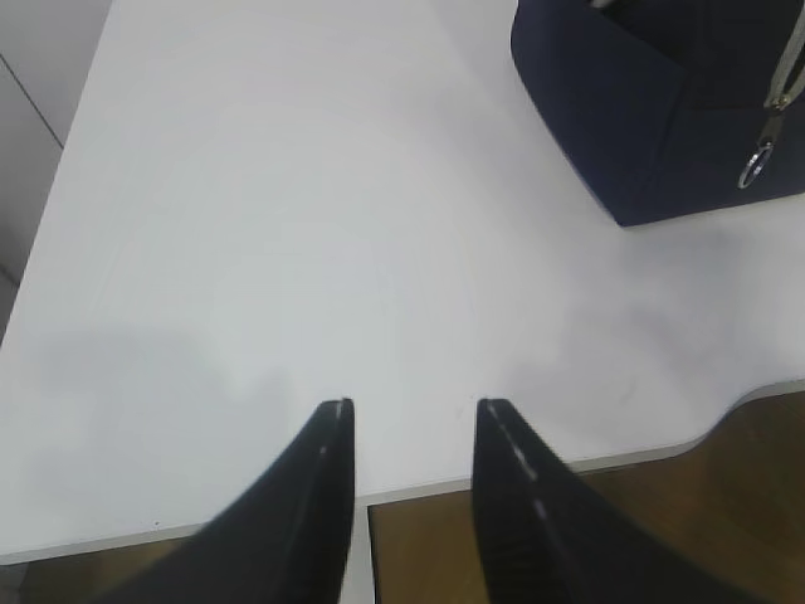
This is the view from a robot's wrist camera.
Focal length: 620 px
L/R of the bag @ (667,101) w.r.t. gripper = right
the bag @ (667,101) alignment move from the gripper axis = right: 142 mm and up: 42 mm
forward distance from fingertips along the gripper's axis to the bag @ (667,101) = 257 mm
